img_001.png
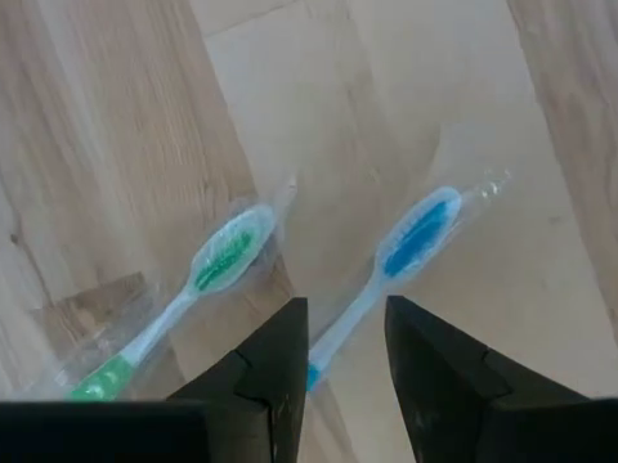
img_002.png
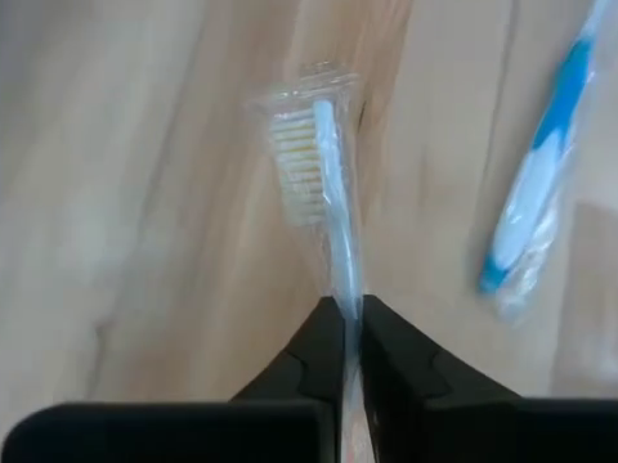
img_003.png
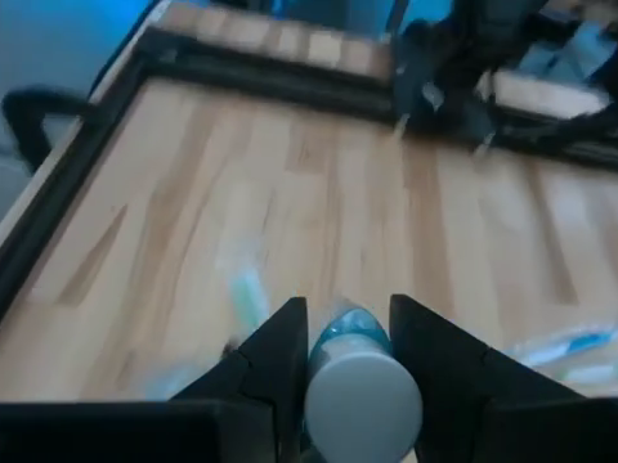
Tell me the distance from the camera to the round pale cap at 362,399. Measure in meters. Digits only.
0.076
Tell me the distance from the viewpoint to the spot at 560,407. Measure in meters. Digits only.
0.043
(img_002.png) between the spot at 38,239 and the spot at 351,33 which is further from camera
spot at 351,33
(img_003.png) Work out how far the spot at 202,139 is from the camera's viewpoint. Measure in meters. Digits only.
0.452
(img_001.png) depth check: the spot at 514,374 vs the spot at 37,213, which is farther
spot at 37,213
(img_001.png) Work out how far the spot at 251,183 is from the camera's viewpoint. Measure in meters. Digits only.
0.127
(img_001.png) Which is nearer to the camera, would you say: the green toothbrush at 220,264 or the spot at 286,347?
spot at 286,347
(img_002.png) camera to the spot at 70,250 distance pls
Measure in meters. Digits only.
0.136
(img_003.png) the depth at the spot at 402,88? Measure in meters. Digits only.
0.524
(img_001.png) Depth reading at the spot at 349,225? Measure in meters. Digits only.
0.127
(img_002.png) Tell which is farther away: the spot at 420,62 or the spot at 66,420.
spot at 420,62
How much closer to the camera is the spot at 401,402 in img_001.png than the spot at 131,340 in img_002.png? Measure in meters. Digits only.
0.042
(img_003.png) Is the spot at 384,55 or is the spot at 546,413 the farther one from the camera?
spot at 384,55
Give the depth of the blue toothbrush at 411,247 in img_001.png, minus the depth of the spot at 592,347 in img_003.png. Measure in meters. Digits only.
-0.252
